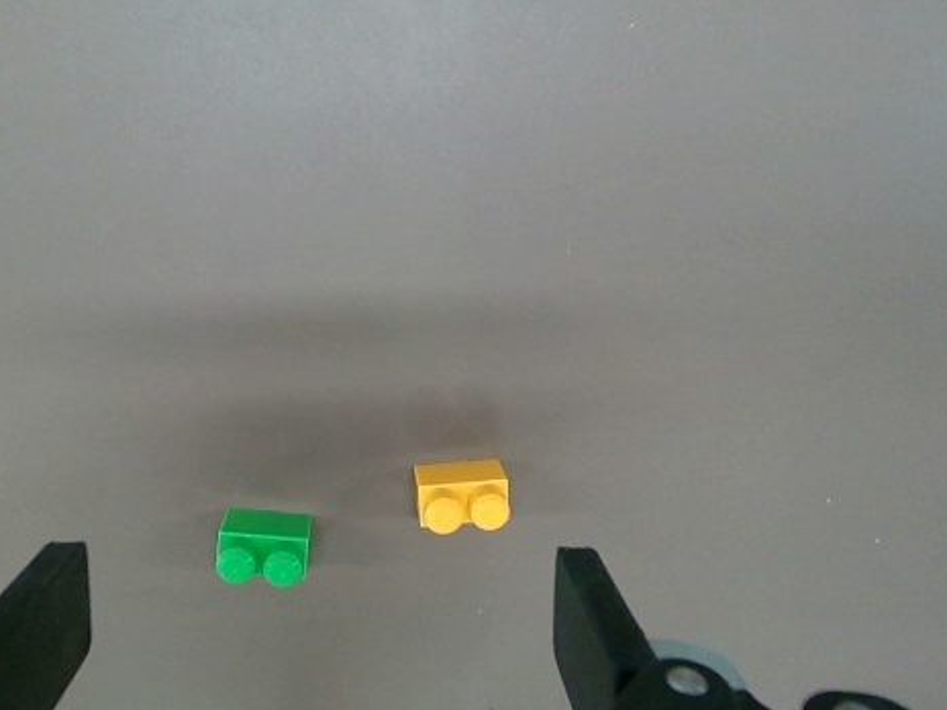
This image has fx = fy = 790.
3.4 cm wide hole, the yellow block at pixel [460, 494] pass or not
no
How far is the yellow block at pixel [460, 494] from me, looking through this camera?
It's about 54.2 cm away.
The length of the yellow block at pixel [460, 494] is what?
Looks like 6.4 cm.
